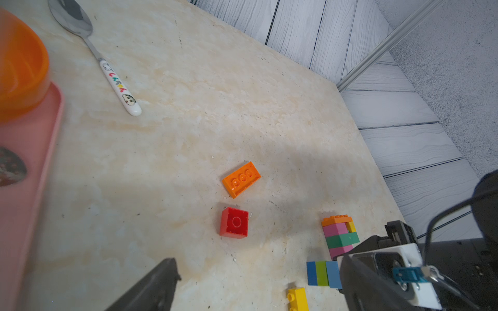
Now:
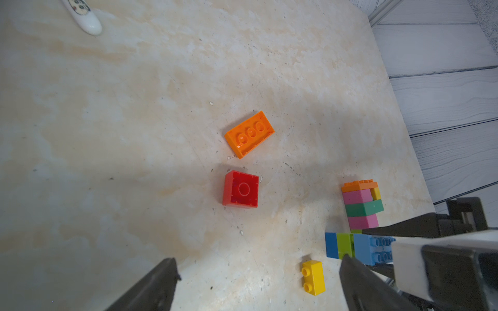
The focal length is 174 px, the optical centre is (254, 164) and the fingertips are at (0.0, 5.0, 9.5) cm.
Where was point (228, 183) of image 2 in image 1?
[224, 217]
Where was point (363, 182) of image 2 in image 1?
[338, 217]
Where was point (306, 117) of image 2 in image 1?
[287, 164]
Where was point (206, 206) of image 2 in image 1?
[206, 236]
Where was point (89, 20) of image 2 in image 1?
[134, 107]
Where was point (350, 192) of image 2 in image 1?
[328, 225]
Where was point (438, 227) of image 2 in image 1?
[378, 246]
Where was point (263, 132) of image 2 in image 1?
[252, 177]
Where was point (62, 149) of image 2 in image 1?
[108, 193]
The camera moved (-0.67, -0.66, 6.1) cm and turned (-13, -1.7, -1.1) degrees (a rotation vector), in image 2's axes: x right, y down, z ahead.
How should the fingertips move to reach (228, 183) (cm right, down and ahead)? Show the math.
Same point in image 1: (224, 217)
Lens distortion: small
Without the rotation = (224, 217) rotated by (13, 1.7, 1.1) degrees = (230, 175)
Shift in y = 175 - 183 = -8 px, too small to triangulate
Depth by eye ~ 17.6 cm
Right of the camera = (x - centre x) * depth / focal length = (228 - 254) * 17.6 / 174 = -2.6 cm
Down from the camera = (y - centre y) * depth / focal length = (183 - 164) * 17.6 / 174 = 1.9 cm
Offset = (right, down, depth) - fingertips = (-2.6, 1.9, 17.6) - (0.0, 5.0, 9.5) = (-2.6, -3.1, 8.1) cm
Between the fingers? no
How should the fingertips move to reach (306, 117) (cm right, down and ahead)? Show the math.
Same point in image 1: (287, 164)
Lens distortion: small
Without the rotation = (287, 164) rotated by (13, 1.7, 1.1) degrees = (294, 124)
Shift in x = 294 - 306 = -12 px
Pixels from centre = 294 - 254 = 40 px
Depth = (focal length * move right - pixels from centre * move ahead) / shift = (174 * (-0.67) - 40 * 6.1) / (-12) = (-116.58 - 244) / (-12) = -360.58 / (-12) = 30.0 cm
Right of the camera ~ 8.9 cm
Down from the camera ~ -7.6 cm
Offset = (right, down, depth) - fingertips = (8.9, -7.6, 30.0) - (0.0, 5.0, 9.5) = (8.9, -12.6, 20.5) cm
Between the fingers? no
